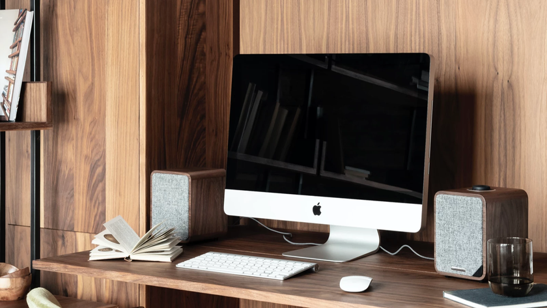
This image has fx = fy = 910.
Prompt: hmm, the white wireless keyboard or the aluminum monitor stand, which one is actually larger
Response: the white wireless keyboard

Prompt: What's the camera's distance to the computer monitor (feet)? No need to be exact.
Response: 6ft

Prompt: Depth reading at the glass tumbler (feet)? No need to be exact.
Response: 5ft

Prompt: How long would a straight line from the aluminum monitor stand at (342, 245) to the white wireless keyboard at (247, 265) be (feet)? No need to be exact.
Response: 1ft

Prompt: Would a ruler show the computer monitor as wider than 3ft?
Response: no

